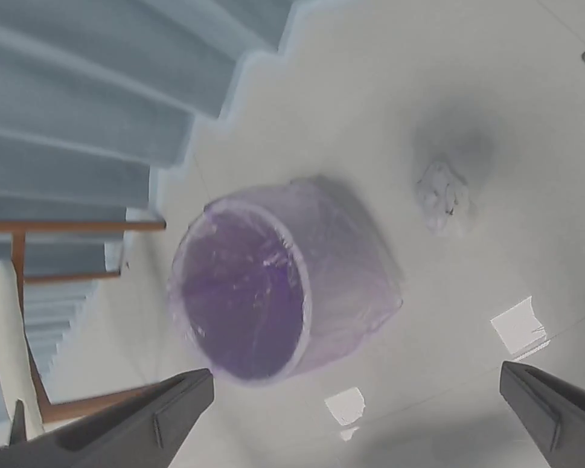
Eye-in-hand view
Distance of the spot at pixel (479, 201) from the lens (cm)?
Roughly 41.7 cm.
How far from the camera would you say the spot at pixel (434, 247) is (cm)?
About 45.9 cm.
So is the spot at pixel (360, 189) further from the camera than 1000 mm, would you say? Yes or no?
No.
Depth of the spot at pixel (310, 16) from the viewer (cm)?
Maybe 61.5 cm.
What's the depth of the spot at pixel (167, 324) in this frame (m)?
Roughly 0.887 m from the viewpoint.
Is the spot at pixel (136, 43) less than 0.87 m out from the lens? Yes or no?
Yes.
